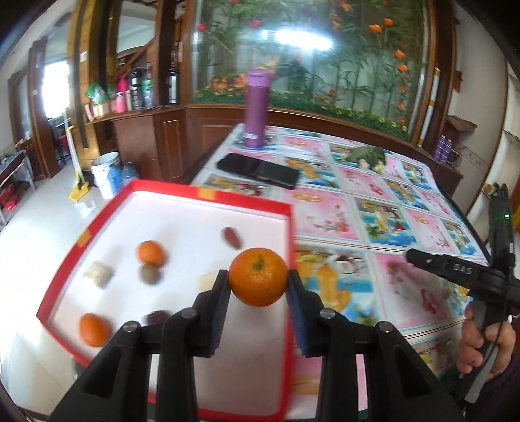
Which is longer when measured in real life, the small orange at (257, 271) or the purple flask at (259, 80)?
the purple flask

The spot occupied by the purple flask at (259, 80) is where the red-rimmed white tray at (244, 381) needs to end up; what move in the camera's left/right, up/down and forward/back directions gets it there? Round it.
2 cm right, 49 cm up, 26 cm forward

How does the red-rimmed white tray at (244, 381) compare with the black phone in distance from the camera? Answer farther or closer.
closer

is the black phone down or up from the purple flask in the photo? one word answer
down

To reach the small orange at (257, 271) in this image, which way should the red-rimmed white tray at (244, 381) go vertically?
up

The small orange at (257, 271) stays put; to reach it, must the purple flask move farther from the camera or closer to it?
closer

